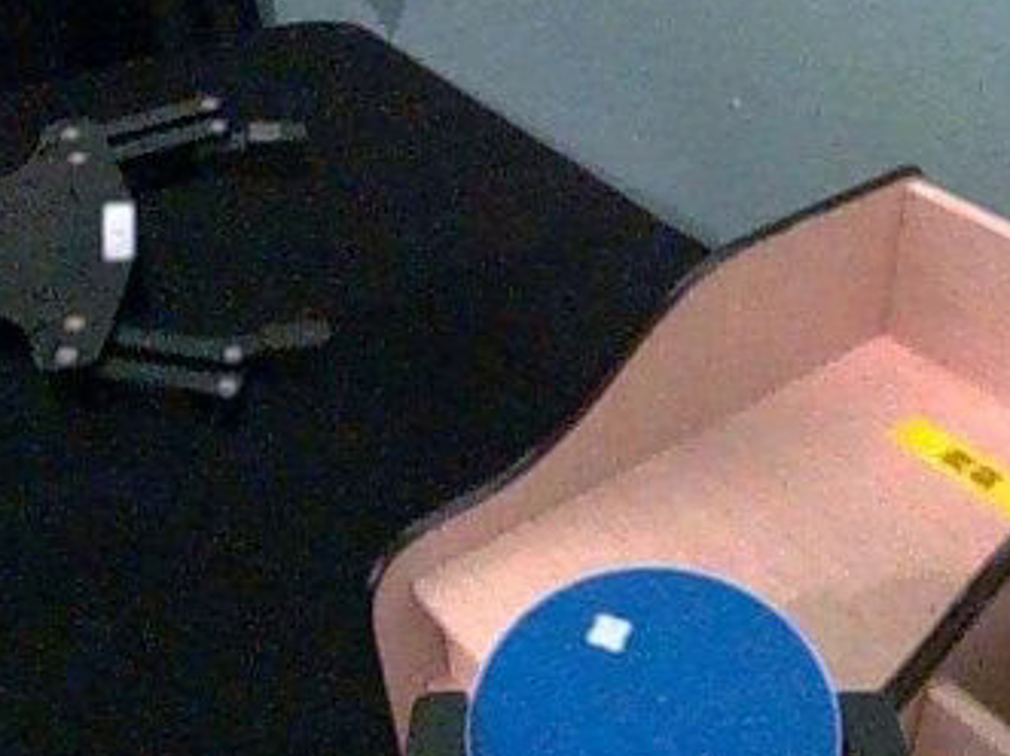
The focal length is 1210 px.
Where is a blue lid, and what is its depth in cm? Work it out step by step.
Location: (654, 733)
Edge pixels: (468, 739), (840, 739)
Apparent size = 840 − 468 = 372 px
True size ≈ 4.6 cm
Distance = focal length × true size ÷ apparent size = 1210 × 4.6 ÷ 372 = 15.0 cm
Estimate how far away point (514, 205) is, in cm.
62.1
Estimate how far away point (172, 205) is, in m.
0.63
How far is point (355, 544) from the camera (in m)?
0.43
